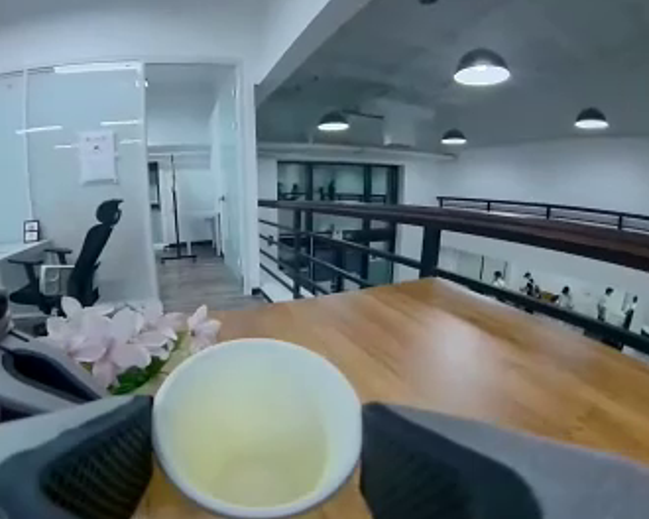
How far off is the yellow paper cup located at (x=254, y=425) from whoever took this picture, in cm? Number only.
10.3

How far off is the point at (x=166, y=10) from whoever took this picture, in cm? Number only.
206.5

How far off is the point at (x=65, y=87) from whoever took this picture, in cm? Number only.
183.7

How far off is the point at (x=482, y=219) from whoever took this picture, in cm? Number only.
97.6

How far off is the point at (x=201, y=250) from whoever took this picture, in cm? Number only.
503.8

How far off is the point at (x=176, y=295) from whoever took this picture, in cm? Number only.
296.7

